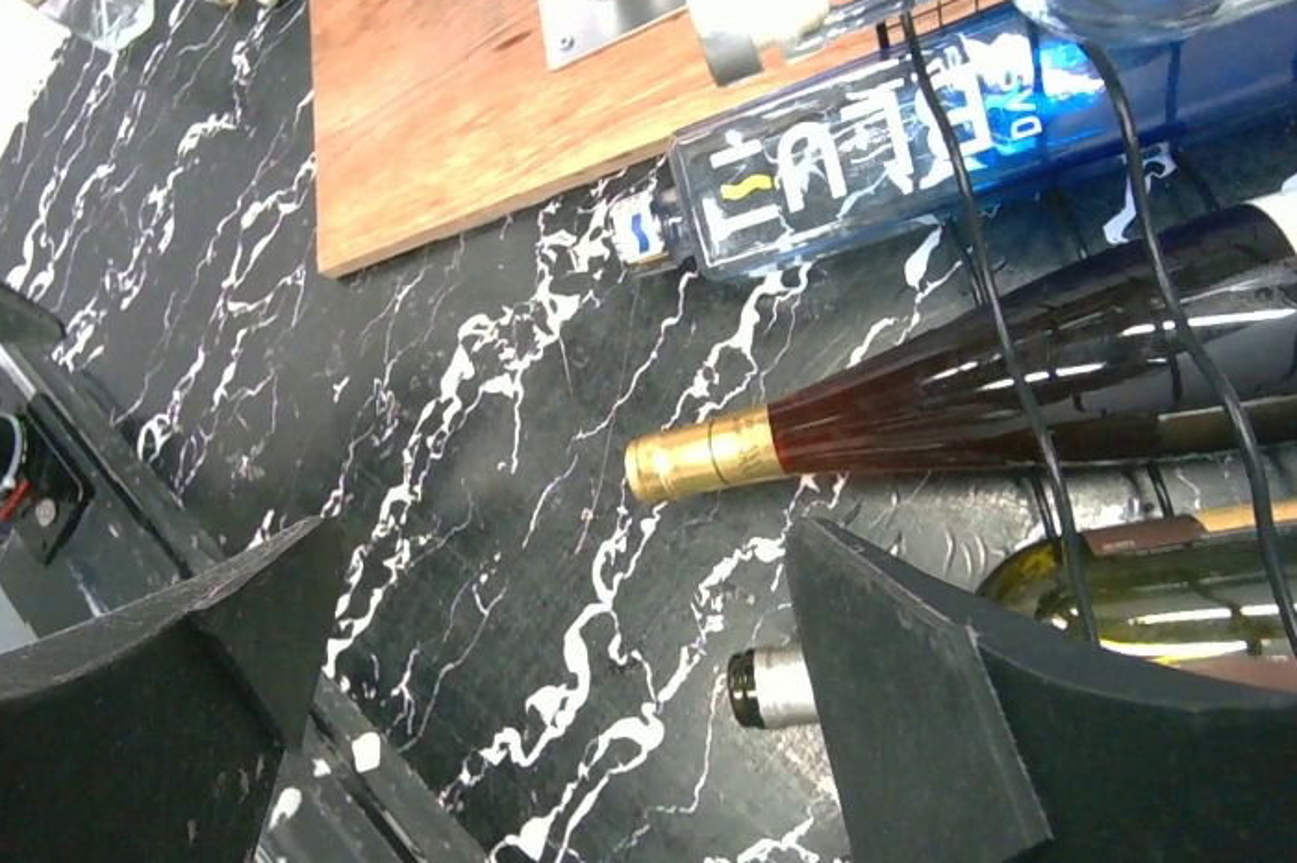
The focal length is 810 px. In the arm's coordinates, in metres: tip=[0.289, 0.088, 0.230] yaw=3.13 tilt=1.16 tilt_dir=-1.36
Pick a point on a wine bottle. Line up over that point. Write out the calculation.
Wine bottle: at (918, 410)
Spot straight below the gripper: (799, 576)
Gap right in the image ≈ 0.056 m
Gap up in the image ≈ 0.054 m
Image right, in the arm's axes = (cos(yaw), sin(yaw)) = (cos(3.13), sin(3.13)) = (-1.000, 0.012)
Image up, in the arm's axes = (-sin(yaw), cos(yaw)) = (-0.012, -1.000)
Move = gap right * image right + gap up * image up = 0.056 * (-1.000, 0.012) + 0.054 * (-0.012, -1.000) = (-0.057, -0.053) m
Target = tip + move = (0.289, 0.088) + (-0.057, -0.053) = (0.232, 0.035) m
Distance to move = sqrt((-0.057)^2 + (-0.053)^2) = 0.078 m
Lined up to begin with (within 0.02 m)? 0.078 >= 0.02, so no
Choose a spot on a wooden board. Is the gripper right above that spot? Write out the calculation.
Wooden board: at (460, 132)
Spot straight below the gripper: (799, 576)
Gap right in the image ≈ -0.167 m
Gap up in the image ≈ 0.252 m
Image right, in the arm's axes = (cos(yaw), sin(yaw)) = (cos(3.13), sin(3.13)) = (-1.000, 0.012)
Image up, in the arm's axes = (-sin(yaw), cos(yaw)) = (-0.012, -1.000)
Move = gap right * image right + gap up * image up = -0.167 * (-1.000, 0.012) + 0.252 * (-0.012, -1.000) = (0.164, -0.254) m
Target = tip + move = (0.289, 0.088) + (0.164, -0.254) = (0.453, -0.166) m
Distance to move = sqrt(0.164^2 + (-0.254)^2) = 0.302 m
Lined up (within 0.02 m)? 0.302 >= 0.02, so no
